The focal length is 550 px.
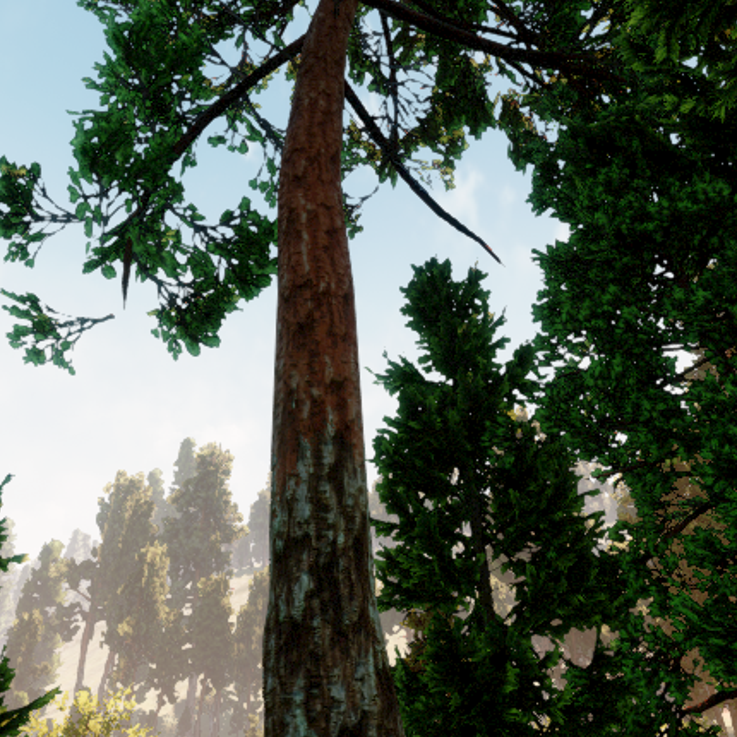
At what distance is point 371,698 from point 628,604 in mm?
8268

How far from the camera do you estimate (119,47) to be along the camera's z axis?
11384 mm

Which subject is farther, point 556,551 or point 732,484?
point 556,551

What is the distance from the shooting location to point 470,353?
13.8 m

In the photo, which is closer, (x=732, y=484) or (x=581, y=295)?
(x=732, y=484)

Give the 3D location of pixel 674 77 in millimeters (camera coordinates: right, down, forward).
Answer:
(7195, -6824, 11931)

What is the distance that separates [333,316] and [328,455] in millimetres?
2062

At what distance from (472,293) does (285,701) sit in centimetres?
1178

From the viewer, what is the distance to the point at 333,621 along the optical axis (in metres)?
5.36

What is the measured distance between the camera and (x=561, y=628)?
37.5ft

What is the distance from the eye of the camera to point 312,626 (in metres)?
5.31

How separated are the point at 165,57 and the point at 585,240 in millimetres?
11072

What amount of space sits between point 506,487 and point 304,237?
7.52 metres

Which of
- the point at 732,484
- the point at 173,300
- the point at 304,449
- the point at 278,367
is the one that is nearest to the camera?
the point at 304,449

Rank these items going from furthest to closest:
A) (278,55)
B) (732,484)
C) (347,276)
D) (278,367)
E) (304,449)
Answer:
(278,55) → (732,484) → (347,276) → (278,367) → (304,449)

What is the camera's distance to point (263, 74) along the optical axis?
579 inches

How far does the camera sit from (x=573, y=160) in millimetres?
15024

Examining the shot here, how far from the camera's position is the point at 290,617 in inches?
213

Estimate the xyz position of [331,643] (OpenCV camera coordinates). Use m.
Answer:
(-0.31, 2.49, 5.21)

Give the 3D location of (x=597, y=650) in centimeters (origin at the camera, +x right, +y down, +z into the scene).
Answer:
(469, 571, 1124)

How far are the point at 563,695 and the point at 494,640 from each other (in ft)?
4.07

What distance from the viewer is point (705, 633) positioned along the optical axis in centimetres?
847

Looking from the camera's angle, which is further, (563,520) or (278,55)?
(278,55)
